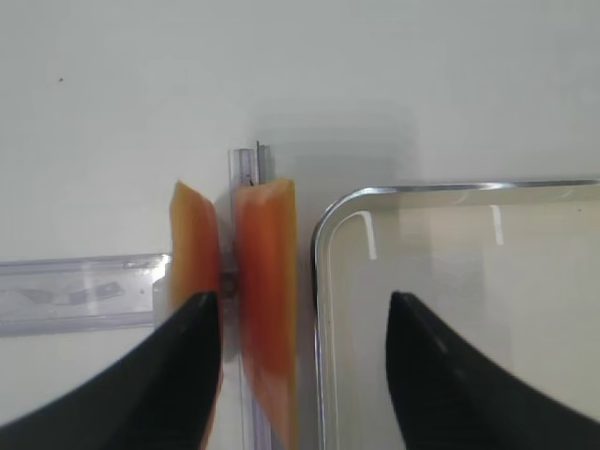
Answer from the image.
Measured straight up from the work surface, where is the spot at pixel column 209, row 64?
It's 0.0 in up.
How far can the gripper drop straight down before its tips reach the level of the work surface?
The tips are 4.2 in up.
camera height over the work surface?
It's 8.9 in up.
